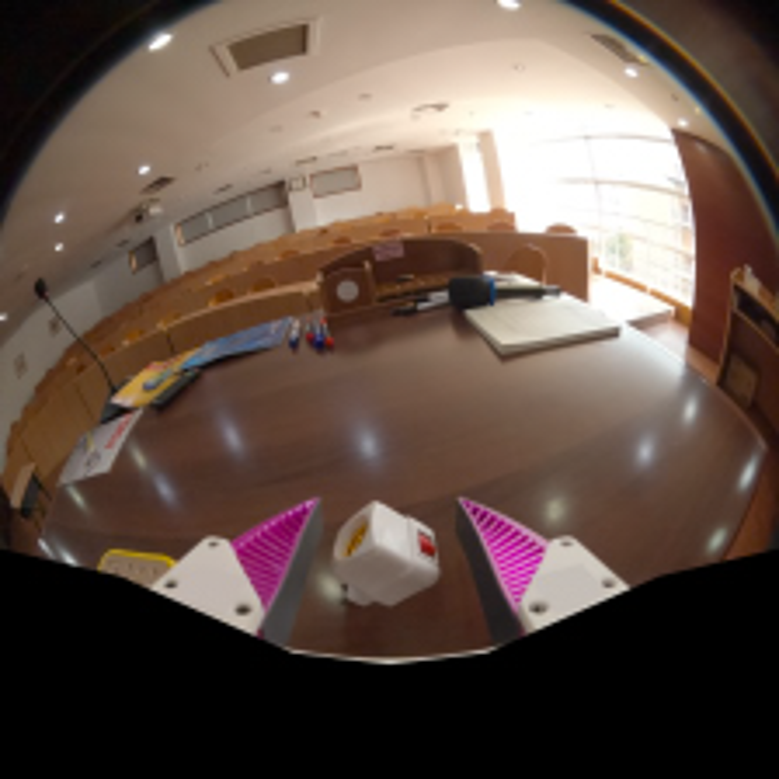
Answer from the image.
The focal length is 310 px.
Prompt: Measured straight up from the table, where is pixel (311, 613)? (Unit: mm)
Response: Its height is 0 mm.

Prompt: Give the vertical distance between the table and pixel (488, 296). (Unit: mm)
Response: Its height is 23 mm.

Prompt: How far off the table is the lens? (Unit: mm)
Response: It's 211 mm up.

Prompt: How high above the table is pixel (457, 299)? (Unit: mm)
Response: Its height is 20 mm.

